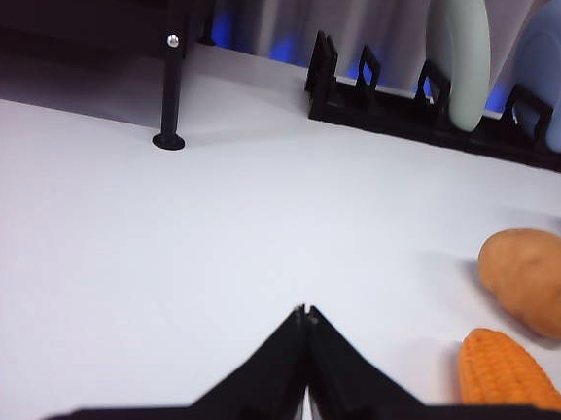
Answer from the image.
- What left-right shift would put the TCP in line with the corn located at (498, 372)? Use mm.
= 98 to the right
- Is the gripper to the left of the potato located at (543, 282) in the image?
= Yes.
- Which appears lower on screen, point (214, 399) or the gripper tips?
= Point (214, 399).
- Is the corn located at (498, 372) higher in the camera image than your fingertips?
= No.
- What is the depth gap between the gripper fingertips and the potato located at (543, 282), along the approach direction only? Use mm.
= 142
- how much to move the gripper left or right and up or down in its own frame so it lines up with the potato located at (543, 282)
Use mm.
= 153 to the right / 59 down
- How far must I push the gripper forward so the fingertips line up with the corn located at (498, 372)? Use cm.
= 7
